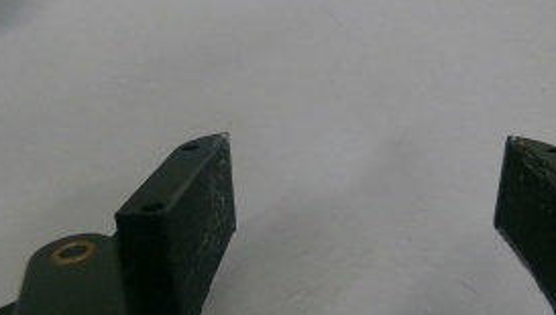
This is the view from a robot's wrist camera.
camera to the surface at (216, 194) distance pls
Give it in meters. Digits only.
0.098
camera to the surface at (337, 287) distance pls
Give it in meters. Digits only.
0.122
camera to the surface at (369, 78) distance pls
Give it in meters. Digits only.
0.157
camera to the surface at (396, 303) distance pls
Give it in meters. Digits only.
0.120
camera to the surface at (371, 196) distance pls
Give it in meters. Digits only.
0.136
camera to the surface at (157, 147) distance pls
Give it in meters. Digits only.
0.139
Where along the depth axis is the surface at (308, 27), counting from the camera, in meters? Digits only.
0.166
